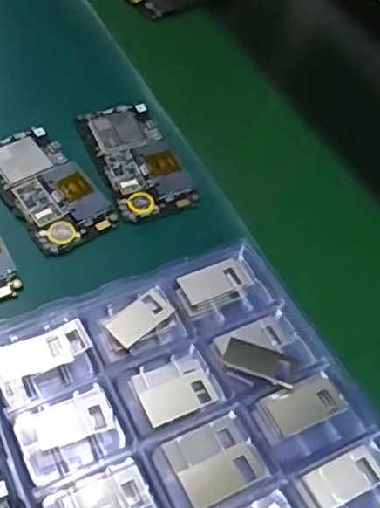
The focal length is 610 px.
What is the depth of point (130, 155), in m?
0.509
